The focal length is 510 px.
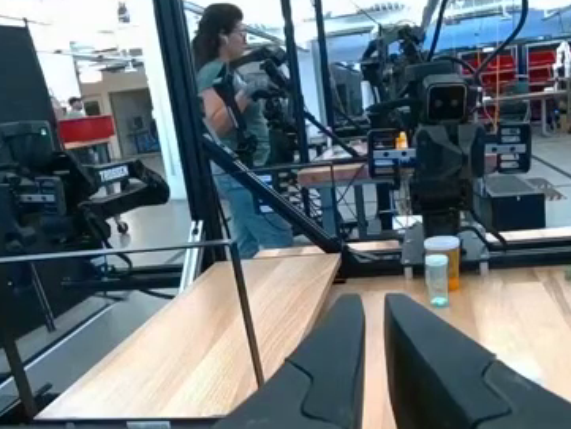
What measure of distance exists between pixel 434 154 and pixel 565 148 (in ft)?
15.659

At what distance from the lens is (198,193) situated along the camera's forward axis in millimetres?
840

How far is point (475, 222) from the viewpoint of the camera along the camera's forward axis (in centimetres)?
77.3

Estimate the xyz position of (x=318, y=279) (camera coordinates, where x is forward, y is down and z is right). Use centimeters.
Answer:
(65.4, 8.3, 4.4)

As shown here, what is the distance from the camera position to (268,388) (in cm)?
6.6

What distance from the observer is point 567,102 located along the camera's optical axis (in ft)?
14.798

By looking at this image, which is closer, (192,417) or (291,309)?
(192,417)

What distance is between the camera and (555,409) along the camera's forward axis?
0.057 metres

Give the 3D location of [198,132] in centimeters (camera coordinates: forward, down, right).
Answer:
(82.3, -12.8, -13.3)

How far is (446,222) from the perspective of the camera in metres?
0.722

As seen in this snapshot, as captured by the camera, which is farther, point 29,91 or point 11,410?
point 29,91

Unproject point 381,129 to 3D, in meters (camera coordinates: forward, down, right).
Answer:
(0.585, -0.098, 0.112)

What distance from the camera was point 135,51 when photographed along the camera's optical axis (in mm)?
4482

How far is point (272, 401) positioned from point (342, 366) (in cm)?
1.3

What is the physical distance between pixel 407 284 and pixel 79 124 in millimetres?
3593

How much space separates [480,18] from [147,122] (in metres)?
2.839

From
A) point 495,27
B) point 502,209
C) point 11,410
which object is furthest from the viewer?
point 495,27

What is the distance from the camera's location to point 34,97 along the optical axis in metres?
2.349

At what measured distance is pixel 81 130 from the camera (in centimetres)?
382.5

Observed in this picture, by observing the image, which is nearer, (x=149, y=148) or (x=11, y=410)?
(x=11, y=410)

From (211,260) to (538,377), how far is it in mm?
528

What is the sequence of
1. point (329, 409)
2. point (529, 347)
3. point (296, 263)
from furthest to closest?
point (296, 263) > point (529, 347) > point (329, 409)

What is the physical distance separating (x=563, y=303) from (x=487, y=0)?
3802 mm
